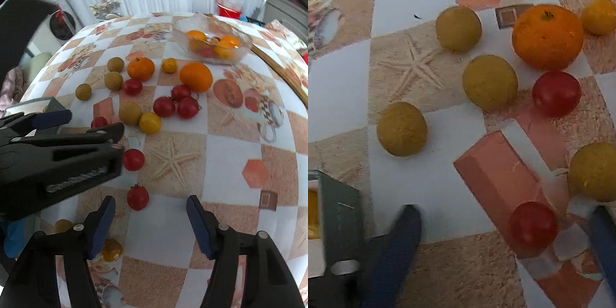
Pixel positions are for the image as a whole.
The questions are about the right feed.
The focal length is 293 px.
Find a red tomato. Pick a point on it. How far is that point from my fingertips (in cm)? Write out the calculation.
Where the fingertips would meet: pixel (504, 208), depth: about 13.1 cm
Red tomato: pixel (533, 229), depth: about 11.1 cm
Forward = object depth - fingertip depth = 11.1 - 13.1 = -2.0 cm
Right of the fingertips: about 1.2 cm
Down from the fingertips: about 0.4 cm
Distance = sqrt(forward^2 + right^2 + down^2) = sqrt((-2.0)^2 + 1.2^2 + 0.4^2) = 2.4 cm
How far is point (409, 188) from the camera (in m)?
0.135
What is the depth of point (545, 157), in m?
0.138
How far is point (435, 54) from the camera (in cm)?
16.5
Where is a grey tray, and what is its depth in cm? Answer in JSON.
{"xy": [339, 217], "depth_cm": 10.5}
